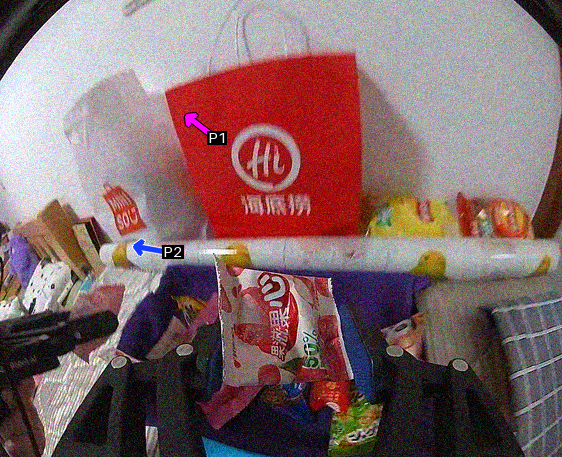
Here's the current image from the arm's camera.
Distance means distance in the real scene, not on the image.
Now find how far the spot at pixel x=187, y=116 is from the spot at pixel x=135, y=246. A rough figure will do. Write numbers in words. nine inches
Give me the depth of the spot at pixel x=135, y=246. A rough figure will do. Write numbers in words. fourteen inches
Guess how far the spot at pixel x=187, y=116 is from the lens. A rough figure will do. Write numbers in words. ten inches
